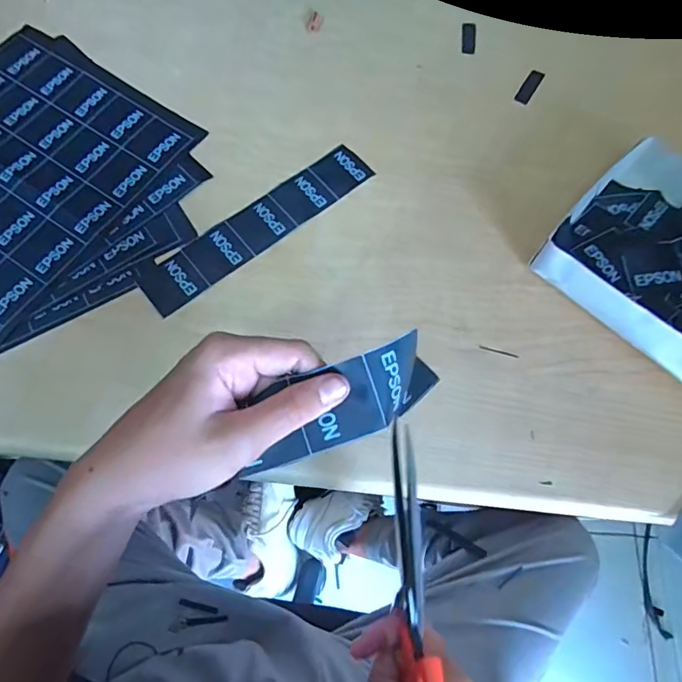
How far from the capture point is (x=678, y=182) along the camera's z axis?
14.80 inches

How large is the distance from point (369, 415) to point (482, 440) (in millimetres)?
114

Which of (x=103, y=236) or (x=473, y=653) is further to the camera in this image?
(x=473, y=653)

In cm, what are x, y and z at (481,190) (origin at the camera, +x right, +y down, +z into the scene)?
(11.0, -11.8, 38.6)

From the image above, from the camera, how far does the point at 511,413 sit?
0.330 metres

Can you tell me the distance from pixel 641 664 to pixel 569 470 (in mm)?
902

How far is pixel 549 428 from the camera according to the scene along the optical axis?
32.6 cm

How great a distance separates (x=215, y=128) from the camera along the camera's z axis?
0.406 meters

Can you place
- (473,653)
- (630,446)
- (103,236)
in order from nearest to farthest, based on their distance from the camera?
(630,446) < (103,236) < (473,653)

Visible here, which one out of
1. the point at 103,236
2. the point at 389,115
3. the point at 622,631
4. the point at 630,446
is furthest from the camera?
the point at 622,631

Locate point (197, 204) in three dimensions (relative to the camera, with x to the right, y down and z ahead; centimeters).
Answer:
(-11.1, -10.6, 38.0)

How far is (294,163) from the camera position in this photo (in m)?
0.394

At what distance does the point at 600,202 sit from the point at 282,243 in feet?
0.811

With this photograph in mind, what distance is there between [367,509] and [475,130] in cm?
66.3

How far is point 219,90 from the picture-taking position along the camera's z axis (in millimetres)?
419

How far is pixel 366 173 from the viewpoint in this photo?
39.4 cm

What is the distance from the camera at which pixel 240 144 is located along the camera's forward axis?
400mm

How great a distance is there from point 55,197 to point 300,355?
26.8cm

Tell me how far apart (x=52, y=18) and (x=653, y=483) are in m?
0.611

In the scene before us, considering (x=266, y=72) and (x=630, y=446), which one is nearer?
(x=630, y=446)

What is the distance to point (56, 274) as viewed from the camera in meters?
0.358

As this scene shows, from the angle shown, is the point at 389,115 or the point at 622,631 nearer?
the point at 389,115

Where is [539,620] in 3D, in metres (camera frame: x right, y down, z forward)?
(0.229, 0.322, 0.567)
